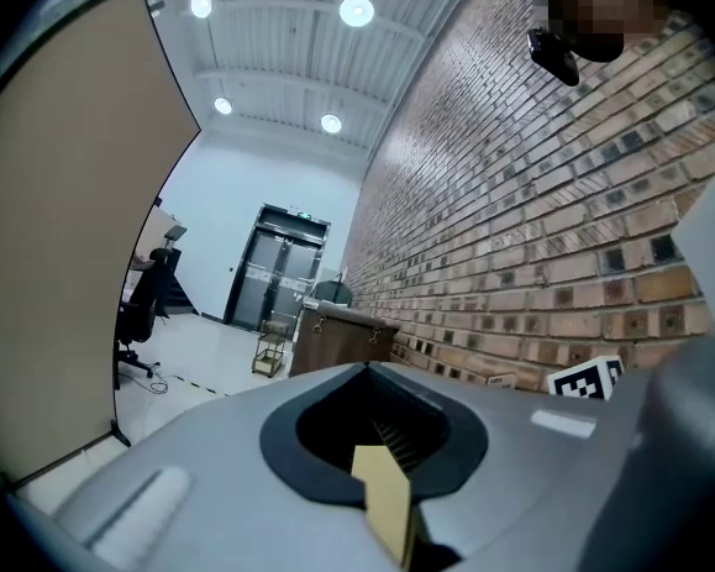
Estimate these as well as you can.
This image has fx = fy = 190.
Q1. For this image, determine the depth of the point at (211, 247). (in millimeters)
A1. 3860 millimeters

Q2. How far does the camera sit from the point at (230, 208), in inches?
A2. 158.2 inches

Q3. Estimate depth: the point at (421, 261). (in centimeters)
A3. 91.4 centimeters

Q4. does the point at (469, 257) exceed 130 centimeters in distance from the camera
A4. no

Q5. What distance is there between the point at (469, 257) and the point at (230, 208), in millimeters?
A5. 5354 millimeters

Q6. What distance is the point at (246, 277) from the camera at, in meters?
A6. 4.149 meters

